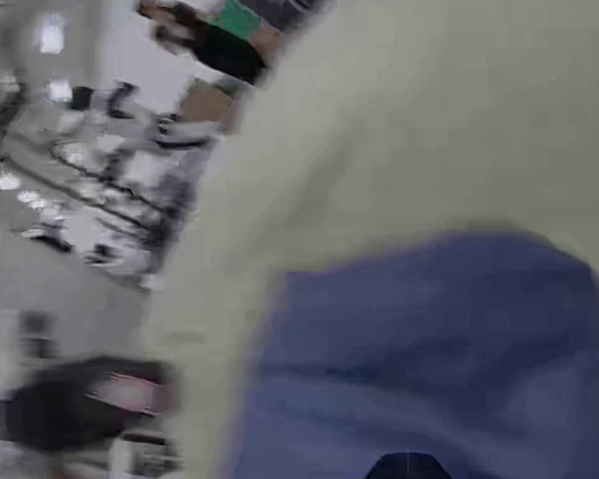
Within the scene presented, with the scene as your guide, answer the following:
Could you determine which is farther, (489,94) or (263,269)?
(263,269)

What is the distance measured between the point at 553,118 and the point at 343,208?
0.574 ft

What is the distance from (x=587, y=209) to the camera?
0.132m

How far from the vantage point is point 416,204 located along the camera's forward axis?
230mm

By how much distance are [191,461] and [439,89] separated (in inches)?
17.35

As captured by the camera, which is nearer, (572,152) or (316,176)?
(572,152)

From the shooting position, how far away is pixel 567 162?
15.2 centimetres

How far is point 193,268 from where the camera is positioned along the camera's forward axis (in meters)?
0.577

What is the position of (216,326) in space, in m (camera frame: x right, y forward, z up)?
(-0.099, 0.408, -0.096)

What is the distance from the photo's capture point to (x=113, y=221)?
2.850 meters

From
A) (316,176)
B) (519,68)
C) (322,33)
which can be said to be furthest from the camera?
(322,33)

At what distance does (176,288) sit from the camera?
61.3cm

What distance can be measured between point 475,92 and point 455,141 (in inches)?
1.97

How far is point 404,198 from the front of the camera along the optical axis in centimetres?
24.1

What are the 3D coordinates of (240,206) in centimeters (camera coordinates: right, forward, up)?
(-8.3, 50.7, 4.7)

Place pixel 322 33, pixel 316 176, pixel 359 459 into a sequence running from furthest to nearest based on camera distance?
pixel 322 33, pixel 316 176, pixel 359 459

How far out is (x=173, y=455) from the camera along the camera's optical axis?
0.389m

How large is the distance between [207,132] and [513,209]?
268.4cm

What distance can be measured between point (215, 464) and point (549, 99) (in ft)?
1.335

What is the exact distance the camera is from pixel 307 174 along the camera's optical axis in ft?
1.265

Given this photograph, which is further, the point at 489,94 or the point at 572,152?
the point at 489,94

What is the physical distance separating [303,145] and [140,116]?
2.345 metres

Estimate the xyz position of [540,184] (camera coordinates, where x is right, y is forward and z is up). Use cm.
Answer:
(12.4, 16.0, 3.5)
